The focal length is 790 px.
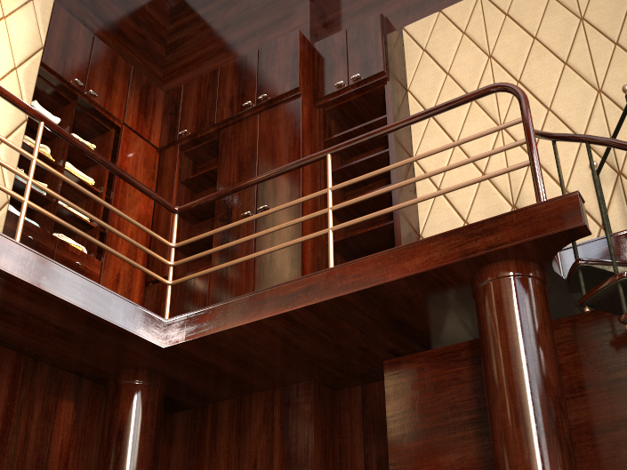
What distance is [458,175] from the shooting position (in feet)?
15.9

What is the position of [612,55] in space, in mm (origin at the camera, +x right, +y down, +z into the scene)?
(1763, -1059, 4638)

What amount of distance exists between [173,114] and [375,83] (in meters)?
1.63

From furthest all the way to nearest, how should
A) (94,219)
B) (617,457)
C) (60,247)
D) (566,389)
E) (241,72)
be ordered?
(241,72) → (60,247) → (94,219) → (566,389) → (617,457)

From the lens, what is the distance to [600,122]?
446 cm

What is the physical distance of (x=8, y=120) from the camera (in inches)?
183

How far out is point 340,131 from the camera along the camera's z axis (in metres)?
5.58

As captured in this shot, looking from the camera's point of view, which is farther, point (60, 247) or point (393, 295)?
point (60, 247)

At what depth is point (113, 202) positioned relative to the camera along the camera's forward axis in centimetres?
528

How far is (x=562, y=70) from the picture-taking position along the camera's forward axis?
4.79 metres

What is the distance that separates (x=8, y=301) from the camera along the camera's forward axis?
361cm

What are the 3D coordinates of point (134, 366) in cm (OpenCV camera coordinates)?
(-97, 71, 429)

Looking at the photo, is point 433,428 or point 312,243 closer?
point 433,428

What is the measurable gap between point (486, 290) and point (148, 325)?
1742 mm

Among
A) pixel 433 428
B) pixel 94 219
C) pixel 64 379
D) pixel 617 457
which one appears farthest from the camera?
pixel 64 379

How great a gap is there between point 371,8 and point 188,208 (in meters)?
2.48

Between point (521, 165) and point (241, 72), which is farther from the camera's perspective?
point (241, 72)

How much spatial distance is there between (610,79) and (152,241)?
3.12 metres

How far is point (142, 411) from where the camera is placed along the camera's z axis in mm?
4218

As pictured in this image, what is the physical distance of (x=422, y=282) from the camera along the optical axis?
3.48 m

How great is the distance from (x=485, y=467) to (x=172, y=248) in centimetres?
210

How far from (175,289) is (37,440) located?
1411 millimetres

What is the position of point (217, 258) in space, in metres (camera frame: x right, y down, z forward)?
(-0.61, 0.15, 5.07)
